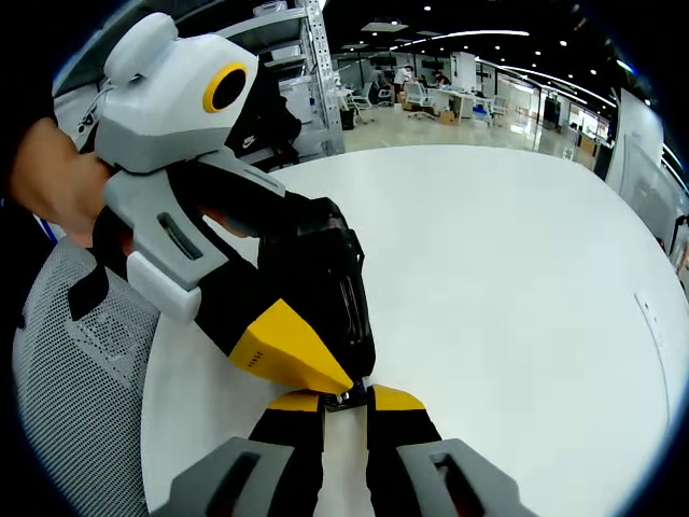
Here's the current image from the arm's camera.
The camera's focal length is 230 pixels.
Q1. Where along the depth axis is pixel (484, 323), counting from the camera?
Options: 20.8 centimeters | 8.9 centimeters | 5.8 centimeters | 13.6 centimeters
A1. 13.6 centimeters

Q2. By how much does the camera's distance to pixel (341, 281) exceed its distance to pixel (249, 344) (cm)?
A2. 2.8 centimeters

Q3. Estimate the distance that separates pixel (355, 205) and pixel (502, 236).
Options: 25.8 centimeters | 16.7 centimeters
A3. 16.7 centimeters

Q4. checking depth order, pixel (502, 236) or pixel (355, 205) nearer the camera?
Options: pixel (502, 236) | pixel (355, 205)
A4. pixel (502, 236)

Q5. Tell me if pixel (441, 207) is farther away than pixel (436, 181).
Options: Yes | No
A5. No

